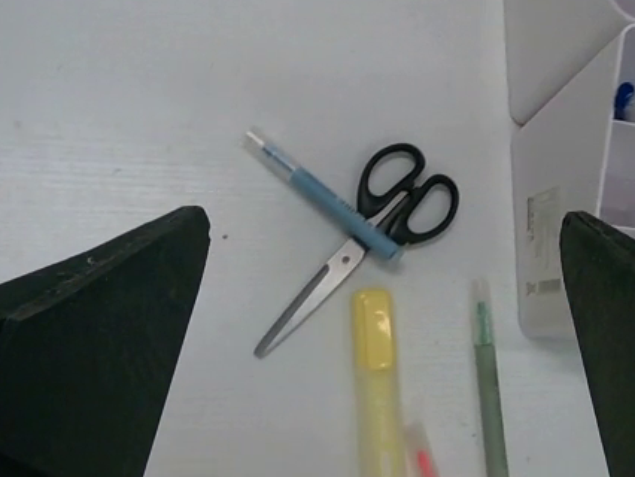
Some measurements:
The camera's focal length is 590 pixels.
How far is the blue pen near (275, 158) in front of your fingers, counting only the gripper's forward direction?
138 mm
Is the red pen near (416, 441) right of the gripper or left of it?
right
